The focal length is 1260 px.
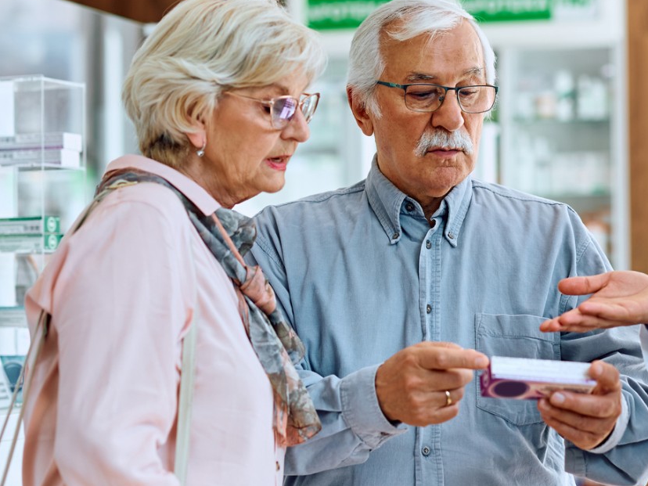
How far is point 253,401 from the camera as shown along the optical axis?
1.59m

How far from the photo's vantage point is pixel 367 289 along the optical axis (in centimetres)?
212

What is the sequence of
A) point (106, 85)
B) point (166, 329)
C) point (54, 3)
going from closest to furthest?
point (166, 329) < point (54, 3) < point (106, 85)

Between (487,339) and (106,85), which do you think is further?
(106,85)

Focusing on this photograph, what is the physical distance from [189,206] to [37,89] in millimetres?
1390

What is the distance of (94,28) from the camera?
443 cm

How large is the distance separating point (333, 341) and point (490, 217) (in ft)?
1.14

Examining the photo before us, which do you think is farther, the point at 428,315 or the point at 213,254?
the point at 428,315

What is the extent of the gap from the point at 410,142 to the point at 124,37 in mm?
2667

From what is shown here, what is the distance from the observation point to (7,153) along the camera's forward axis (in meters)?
2.90

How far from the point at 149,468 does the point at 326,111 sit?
4.35m

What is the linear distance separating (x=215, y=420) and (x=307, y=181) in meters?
4.19

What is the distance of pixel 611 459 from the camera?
2.02m

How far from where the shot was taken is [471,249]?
2.13m

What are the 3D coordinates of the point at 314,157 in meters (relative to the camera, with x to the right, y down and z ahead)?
(-0.04, -0.39, 5.74)

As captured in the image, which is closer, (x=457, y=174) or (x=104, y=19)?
(x=457, y=174)

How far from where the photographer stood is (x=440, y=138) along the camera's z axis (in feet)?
6.87

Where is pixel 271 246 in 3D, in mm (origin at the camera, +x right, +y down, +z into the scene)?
(-89, 5, 2183)

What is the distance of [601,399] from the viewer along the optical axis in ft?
5.90

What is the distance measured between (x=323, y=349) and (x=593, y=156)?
3445 millimetres

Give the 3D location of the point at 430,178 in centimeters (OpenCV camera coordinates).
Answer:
(18, -11, 211)

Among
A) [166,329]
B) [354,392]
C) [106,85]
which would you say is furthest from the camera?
[106,85]

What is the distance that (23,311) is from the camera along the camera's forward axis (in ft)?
9.38
